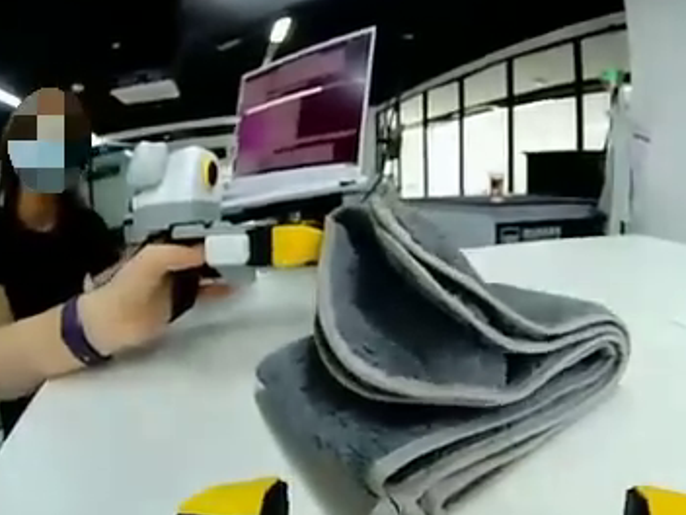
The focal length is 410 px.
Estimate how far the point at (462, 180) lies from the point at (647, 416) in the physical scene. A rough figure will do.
about 539cm
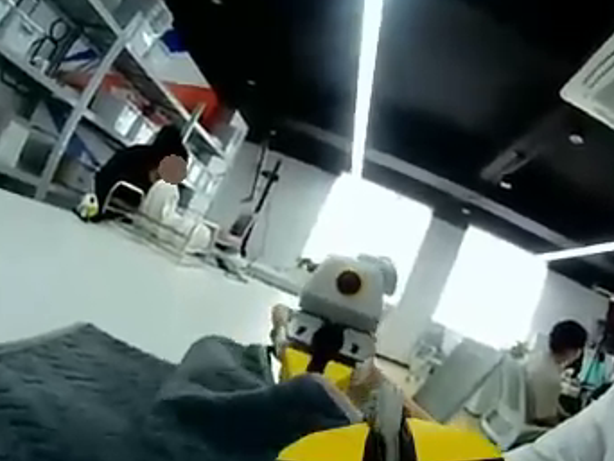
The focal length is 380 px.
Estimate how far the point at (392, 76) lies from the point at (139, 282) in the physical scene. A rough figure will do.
about 321cm
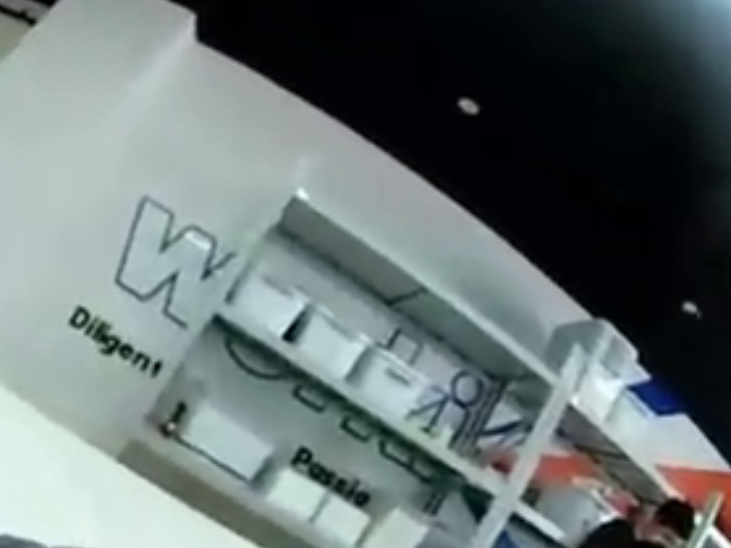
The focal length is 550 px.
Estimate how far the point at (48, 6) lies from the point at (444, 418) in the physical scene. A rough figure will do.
about 374cm
